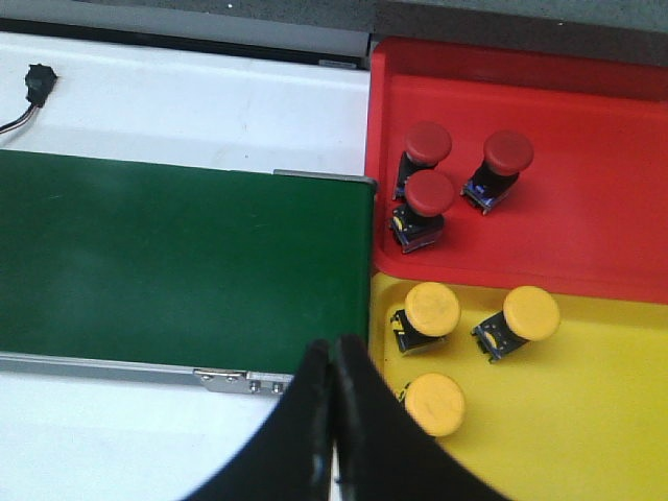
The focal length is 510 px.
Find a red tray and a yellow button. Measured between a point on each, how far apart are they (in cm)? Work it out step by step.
Red tray: at (578, 229), depth ~ 45.7 cm
Yellow button: at (532, 313), depth ~ 34.3 cm
Offset across the image ~ 10.3 cm
Depth offset = 45.7 - 34.3 = 11.4 cm
Total distance = sqrt(offset across the image**2 + depth offset**2) = sqrt(10.3**2 + 11.4**2) = 15.4 cm
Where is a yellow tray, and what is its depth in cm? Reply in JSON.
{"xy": [567, 416], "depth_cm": 38.9}
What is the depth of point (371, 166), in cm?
44.0
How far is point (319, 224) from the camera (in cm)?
37.3
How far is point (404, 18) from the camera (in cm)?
45.2
